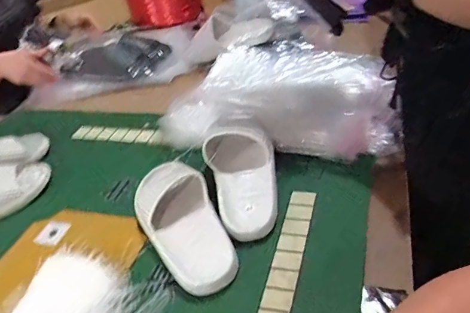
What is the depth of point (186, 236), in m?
0.591
